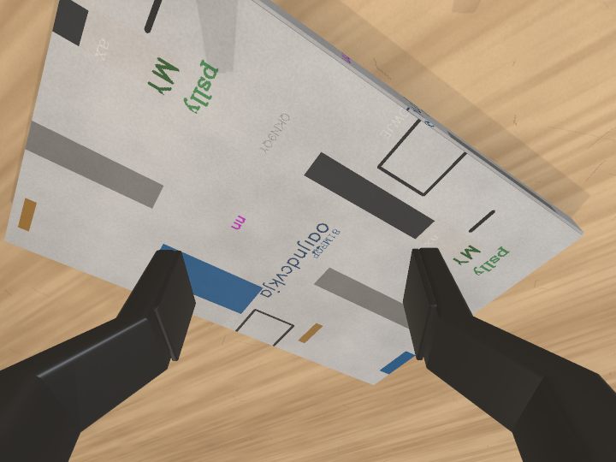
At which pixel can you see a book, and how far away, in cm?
(262, 178), 14.4 cm

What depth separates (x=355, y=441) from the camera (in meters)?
0.30

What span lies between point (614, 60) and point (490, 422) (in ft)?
0.79

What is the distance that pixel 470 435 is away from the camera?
0.29 meters

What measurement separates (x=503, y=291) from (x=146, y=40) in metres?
0.17

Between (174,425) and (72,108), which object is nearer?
(72,108)

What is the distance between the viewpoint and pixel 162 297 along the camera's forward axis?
93 mm

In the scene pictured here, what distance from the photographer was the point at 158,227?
0.16 metres

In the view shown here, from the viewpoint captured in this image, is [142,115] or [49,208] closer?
[142,115]

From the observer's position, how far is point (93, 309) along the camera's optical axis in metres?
0.21

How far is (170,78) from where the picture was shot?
12.2 centimetres

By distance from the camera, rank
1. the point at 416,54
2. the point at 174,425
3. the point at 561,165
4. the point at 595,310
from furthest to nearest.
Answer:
the point at 174,425 > the point at 595,310 > the point at 561,165 > the point at 416,54

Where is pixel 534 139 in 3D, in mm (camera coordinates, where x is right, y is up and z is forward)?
(83, 34, 146)

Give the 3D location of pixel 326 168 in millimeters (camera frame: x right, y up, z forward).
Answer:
(7, 22, 141)

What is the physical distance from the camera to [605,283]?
0.19 m

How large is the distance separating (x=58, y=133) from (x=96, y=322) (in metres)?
0.12

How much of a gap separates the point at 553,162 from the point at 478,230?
0.04 meters

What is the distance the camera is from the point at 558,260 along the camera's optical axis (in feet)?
0.60
